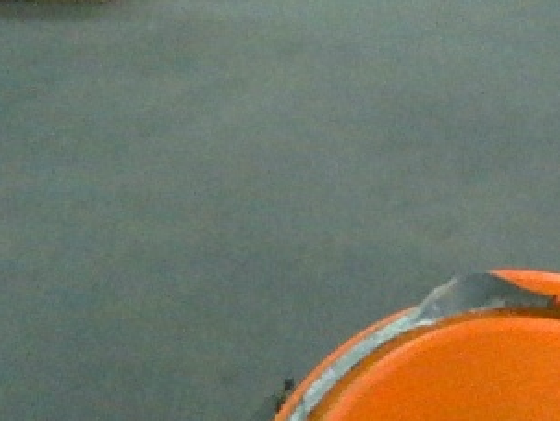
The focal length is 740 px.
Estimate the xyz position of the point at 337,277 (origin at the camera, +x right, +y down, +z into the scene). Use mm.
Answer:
(40, 47, 516)

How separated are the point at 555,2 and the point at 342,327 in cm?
93.0

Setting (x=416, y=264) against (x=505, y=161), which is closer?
(x=416, y=264)

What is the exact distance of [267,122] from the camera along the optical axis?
0.77 meters

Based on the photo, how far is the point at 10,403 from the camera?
0.42 metres

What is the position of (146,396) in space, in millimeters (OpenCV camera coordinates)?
(-73, 104, 420)

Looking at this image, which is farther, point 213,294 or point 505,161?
point 505,161

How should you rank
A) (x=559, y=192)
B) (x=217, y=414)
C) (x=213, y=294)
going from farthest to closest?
(x=559, y=192) > (x=213, y=294) > (x=217, y=414)

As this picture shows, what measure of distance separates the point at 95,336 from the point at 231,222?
15.8 cm

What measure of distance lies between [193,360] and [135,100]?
45.5 centimetres

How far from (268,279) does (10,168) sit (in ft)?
0.99

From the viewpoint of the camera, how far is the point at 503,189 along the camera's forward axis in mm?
627

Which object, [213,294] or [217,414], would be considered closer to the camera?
[217,414]

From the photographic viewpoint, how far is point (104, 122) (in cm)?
78.3

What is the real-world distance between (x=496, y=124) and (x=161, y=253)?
15.28 inches

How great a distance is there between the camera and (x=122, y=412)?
411 millimetres

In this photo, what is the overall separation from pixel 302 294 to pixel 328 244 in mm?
68

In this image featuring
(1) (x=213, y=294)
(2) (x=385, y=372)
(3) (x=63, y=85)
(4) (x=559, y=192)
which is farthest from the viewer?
(3) (x=63, y=85)

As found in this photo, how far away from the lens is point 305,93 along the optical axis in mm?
845

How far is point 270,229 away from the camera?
22.78 inches

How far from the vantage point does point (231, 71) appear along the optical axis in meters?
0.92

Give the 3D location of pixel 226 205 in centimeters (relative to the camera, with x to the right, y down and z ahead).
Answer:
(-4.3, -0.3, 61.6)

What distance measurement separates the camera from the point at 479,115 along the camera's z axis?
30.62 inches
